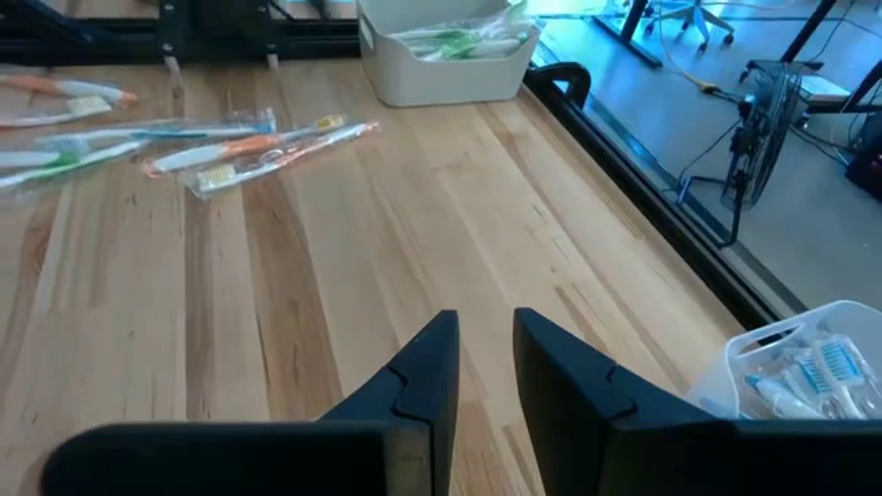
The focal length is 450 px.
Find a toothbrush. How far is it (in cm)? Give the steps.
Pixel: (207, 153)
Edge pixels: (144, 169), (344, 122)
Span in the image = √((344 - 144)² + (169 - 122)²) = 205 px
Real span ≈ 18.7 cm
Depth = focal length × real span / span in the image = 450 × 18.7 / 205 = 41.0 cm
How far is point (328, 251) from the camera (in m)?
0.353
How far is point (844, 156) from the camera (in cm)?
237.8
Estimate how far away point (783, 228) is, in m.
1.925
